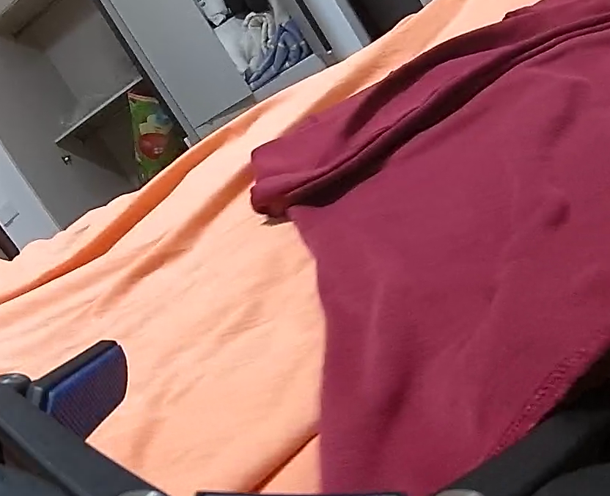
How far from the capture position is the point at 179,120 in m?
2.642

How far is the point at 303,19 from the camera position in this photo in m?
2.620

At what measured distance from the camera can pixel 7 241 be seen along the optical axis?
81.25 inches

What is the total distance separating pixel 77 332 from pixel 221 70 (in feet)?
8.633

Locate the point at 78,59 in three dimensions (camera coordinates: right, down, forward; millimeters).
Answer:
(-1564, -1275, 3363)

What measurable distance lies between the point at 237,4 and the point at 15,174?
1.535 meters

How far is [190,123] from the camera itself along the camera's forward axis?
9.604 feet

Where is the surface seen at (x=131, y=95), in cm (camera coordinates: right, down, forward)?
(-97.8, -84.7, 288.0)

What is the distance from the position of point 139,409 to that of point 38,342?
235 millimetres

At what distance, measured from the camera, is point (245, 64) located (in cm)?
283.1

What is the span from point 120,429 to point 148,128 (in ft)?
9.699

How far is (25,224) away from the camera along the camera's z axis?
100.67 inches

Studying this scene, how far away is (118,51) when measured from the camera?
130.38 inches

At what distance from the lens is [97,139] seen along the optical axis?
11.435 feet

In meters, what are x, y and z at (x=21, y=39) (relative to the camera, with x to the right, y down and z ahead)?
(-1.915, -1.374, 3.126)

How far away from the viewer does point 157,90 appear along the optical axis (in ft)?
8.324
